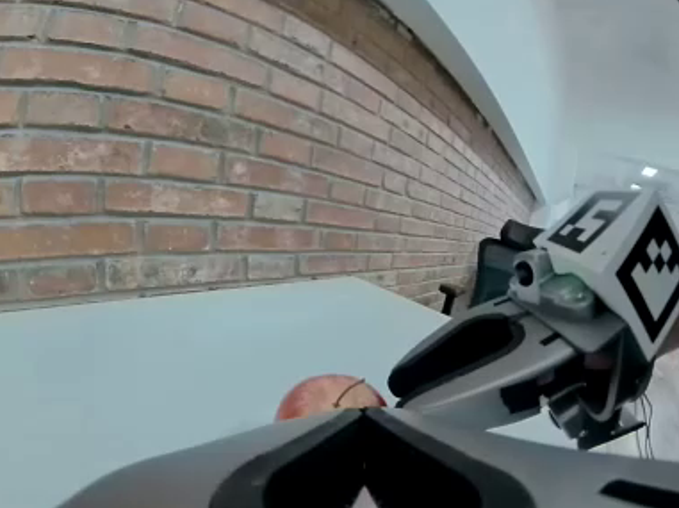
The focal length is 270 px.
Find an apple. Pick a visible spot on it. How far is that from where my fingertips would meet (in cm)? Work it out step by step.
Where the fingertips would meet: at (384, 411), depth ≈ 11.0 cm
Apple: at (319, 393), depth ≈ 15.5 cm
Forward = object depth - fingertip depth = 15.5 - 11.0 = 4.5 cm
Right of the fingertips ≈ -3.6 cm
Down from the fingertips ≈ 1.1 cm
Total distance = sqrt(forward^2 + right^2 + down^2) = sqrt(4.5^2 + (-3.6)^2 + 1.1^2) = 5.9 cm
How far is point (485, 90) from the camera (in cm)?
73.6
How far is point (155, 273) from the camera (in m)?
0.36
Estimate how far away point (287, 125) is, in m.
0.45
